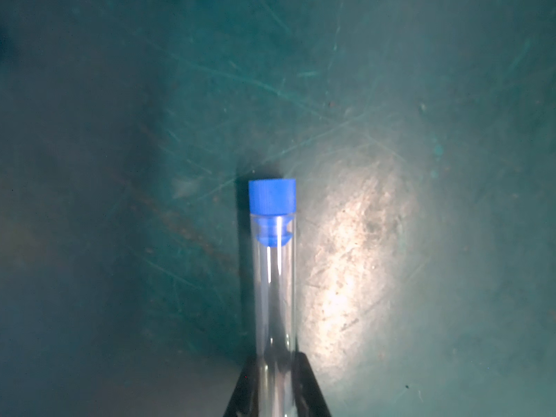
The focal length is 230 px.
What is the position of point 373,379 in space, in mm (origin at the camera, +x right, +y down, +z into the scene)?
(42, 71, 100)

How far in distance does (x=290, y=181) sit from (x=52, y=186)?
76 millimetres

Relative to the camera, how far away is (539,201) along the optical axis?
0.096 meters

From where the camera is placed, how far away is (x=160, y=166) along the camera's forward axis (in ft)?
0.254

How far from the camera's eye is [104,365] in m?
0.085

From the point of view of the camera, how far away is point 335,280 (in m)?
0.091

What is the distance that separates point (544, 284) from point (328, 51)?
13.2 cm

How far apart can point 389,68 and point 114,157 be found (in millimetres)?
95

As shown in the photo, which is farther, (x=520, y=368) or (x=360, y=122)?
(x=520, y=368)

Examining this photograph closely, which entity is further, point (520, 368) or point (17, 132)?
point (520, 368)

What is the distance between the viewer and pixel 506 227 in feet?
0.317

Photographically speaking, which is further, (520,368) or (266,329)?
(520,368)

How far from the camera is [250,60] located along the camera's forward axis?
0.250 feet

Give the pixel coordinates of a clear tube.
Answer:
[274,289]

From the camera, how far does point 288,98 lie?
7.9 cm

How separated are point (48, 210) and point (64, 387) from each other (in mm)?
64

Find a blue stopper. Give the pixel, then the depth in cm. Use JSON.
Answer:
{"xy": [272, 197], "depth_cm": 7.3}

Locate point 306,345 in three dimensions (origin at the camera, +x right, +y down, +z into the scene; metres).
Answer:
(0.012, 0.053, 0.094)

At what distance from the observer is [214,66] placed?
75 millimetres
